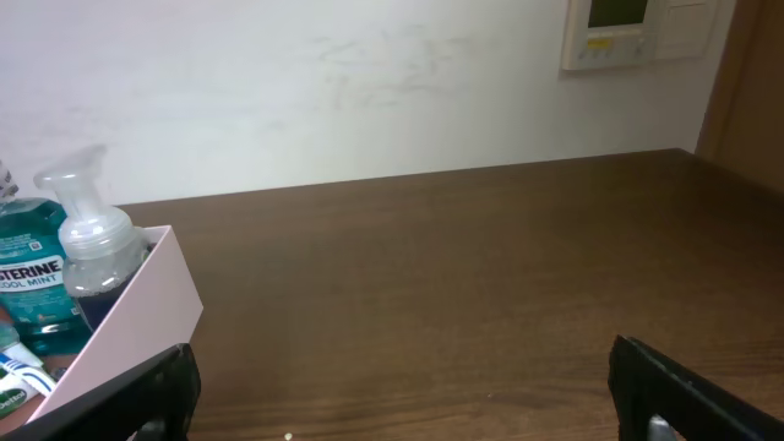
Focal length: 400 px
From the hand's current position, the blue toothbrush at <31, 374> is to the left.
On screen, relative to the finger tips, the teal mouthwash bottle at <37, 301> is higher.
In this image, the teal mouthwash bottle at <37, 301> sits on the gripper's left.
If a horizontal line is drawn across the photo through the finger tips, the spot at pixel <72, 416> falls below it.
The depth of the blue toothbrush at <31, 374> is 11.2 inches.
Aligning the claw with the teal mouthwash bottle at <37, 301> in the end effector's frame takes 10.7 inches to the left and 4.5 inches down.
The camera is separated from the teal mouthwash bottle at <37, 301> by 12.0 inches.
